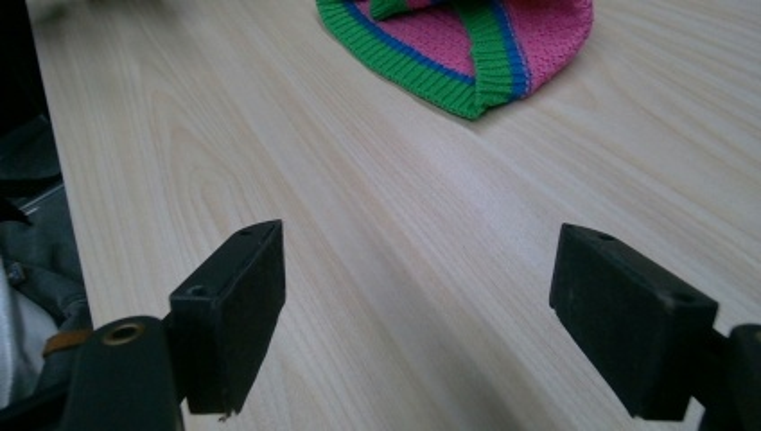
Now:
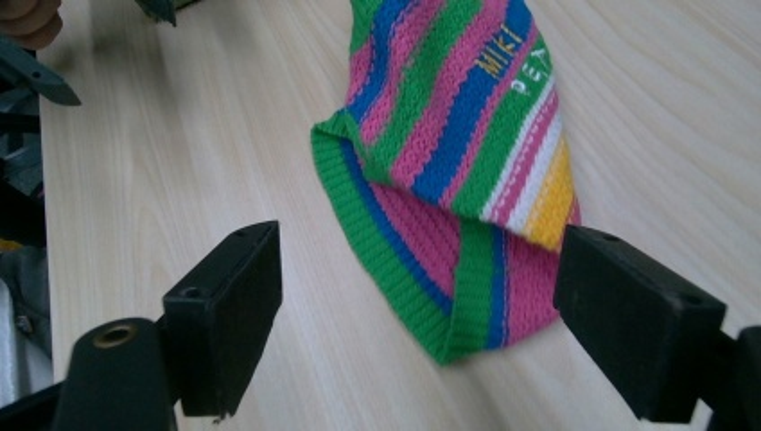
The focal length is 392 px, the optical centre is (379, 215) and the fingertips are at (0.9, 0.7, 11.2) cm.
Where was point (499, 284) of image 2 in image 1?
[513, 47]
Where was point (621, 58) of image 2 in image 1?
out of view
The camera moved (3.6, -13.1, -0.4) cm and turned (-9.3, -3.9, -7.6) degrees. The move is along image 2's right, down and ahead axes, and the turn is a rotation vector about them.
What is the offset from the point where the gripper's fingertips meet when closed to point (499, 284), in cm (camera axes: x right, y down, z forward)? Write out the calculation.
Match in image 1: (513, 47)
Lens distortion: small
Without the rotation = (513, 47) rotated by (9.3, 3.9, 7.6) degrees = (585, -17)
Shift in y = -17 - 284 = -301 px
Pixels from centre = -17 - 215 = -232 px
Depth = (focal length * move down - pixels from centre * move ahead) / shift = (392 * (-13.1) - (-232) * (-0.4)) / (-301) = (-5135.2 - 92.8) / (-301) = -5228 / (-301) = 17.4 cm
Right of the camera = (x - centre x) * depth / focal length = (499 - 379) * 17.4 / 392 = 5.3 cm
Down from the camera = (y - centre y) * depth / focal length = (284 - 215) * 17.4 / 392 = 3.1 cm
Offset = (right, down, depth) - fingertips = (5.3, 3.1, 17.4) - (0.9, 0.7, 11.2) = (4.4, 2.4, 6.2) cm
Between the fingers? no
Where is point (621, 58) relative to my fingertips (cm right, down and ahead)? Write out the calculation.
Match in image 1: out of view, so can't triangulate
Depth by eye ≈ 21.3 cm
Right of the camera ≈ 13.3 cm
Down from the camera ≈ -8.6 cm
Offset = (right, down, depth) - fingertips = (13.3, -8.6, 21.3) - (0.9, 0.7, 11.2) = (12.4, -9.3, 10.1) cm
Between the fingers? no
